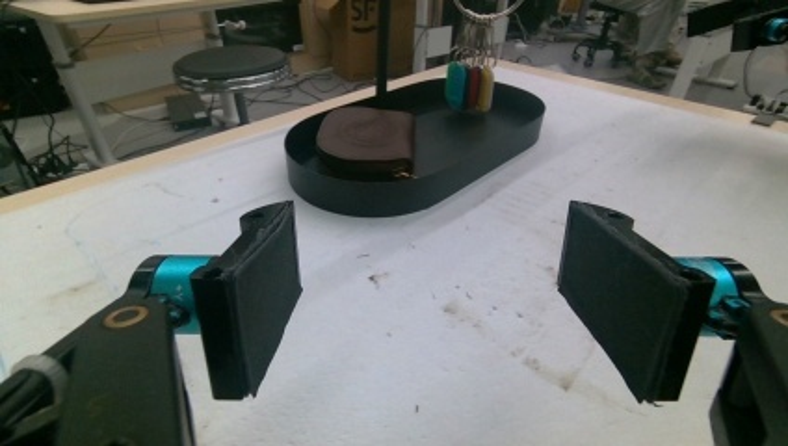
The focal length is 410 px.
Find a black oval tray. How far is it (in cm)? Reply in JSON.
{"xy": [467, 142], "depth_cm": 41.6}
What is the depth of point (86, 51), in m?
1.65
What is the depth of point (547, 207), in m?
0.32
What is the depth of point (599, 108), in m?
0.51
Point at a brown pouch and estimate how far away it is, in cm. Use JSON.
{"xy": [365, 134], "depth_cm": 35.5}
